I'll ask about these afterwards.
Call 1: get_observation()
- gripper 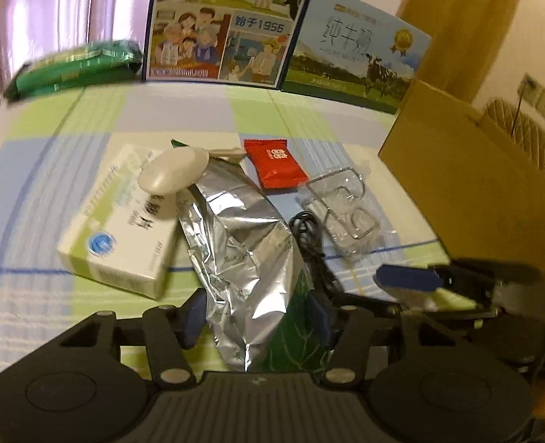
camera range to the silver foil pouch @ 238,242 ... 151 mm
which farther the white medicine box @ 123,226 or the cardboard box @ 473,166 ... the cardboard box
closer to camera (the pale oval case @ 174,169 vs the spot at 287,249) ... the spot at 287,249
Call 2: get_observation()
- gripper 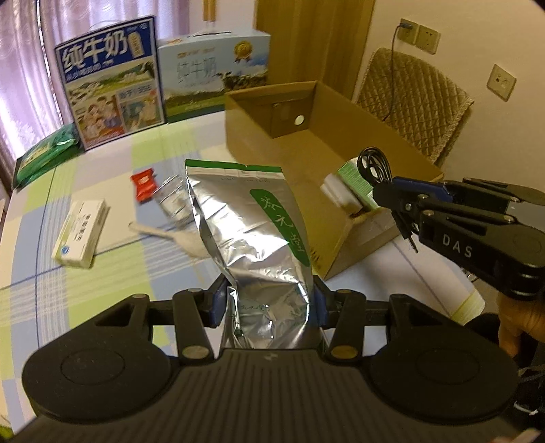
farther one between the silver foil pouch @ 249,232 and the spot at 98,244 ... the spot at 98,244
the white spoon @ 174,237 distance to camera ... 363 mm
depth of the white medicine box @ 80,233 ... 321 mm
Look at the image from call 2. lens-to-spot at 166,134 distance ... 536 mm
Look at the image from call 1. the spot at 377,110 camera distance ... 521 mm
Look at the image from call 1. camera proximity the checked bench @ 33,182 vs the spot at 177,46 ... the checked bench @ 33,182
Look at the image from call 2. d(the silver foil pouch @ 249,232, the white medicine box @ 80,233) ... 344 mm
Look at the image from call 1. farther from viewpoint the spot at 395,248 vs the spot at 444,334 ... the spot at 395,248
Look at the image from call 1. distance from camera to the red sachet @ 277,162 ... 267 mm
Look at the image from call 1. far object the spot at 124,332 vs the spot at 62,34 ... the spot at 62,34
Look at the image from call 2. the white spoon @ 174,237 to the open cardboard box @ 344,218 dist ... 249 mm
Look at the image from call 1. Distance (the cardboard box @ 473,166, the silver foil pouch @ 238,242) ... 257 mm
